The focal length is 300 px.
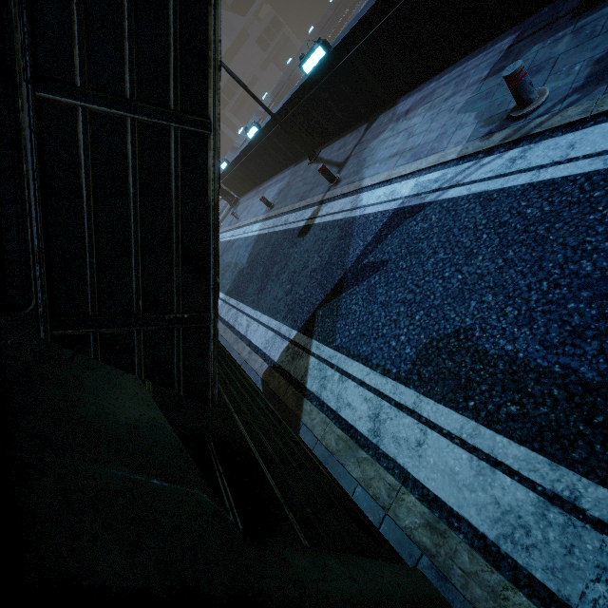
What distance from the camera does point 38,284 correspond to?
38.8 inches

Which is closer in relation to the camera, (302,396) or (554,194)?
(554,194)

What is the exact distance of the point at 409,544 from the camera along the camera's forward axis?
8.17 ft

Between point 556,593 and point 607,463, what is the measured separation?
85cm

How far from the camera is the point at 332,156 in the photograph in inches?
397

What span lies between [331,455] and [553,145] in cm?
449

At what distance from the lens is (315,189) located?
9594mm

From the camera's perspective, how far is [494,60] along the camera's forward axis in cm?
557

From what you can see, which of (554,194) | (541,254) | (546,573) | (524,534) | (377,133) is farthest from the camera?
(377,133)

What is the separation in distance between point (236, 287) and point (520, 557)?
380 inches

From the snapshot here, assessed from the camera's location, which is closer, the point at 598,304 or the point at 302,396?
the point at 598,304

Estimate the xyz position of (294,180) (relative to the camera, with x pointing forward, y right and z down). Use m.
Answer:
(12.37, -0.37, -5.04)

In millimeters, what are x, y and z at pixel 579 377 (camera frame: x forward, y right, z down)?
(2277, 2060, 552)

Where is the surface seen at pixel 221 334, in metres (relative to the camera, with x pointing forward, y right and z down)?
(8.98, -2.43, 0.91)

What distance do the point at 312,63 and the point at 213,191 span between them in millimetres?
10156

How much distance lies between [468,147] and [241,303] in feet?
22.1

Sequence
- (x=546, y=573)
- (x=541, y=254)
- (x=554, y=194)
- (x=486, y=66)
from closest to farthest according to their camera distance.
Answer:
(x=546, y=573), (x=541, y=254), (x=554, y=194), (x=486, y=66)

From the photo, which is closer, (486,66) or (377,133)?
(486,66)

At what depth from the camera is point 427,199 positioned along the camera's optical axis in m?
4.89

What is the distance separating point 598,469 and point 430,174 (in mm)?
4667

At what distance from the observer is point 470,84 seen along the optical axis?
5.77 metres

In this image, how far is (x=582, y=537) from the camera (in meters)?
1.86

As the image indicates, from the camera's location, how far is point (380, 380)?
12.1 ft
